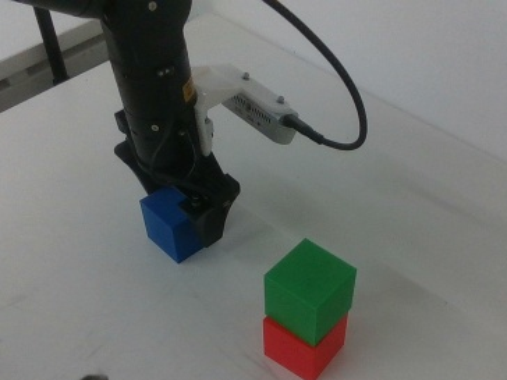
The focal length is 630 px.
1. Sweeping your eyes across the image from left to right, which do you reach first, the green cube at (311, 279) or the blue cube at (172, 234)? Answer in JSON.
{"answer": "the blue cube"}
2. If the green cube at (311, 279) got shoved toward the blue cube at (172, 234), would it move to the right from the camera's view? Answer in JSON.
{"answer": "no"}
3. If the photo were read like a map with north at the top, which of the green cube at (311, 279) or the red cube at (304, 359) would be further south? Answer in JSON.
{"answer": "the red cube"}
